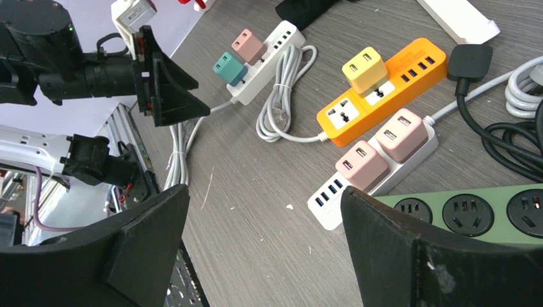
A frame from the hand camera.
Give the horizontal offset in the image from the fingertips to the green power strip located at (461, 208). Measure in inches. 7 to the right
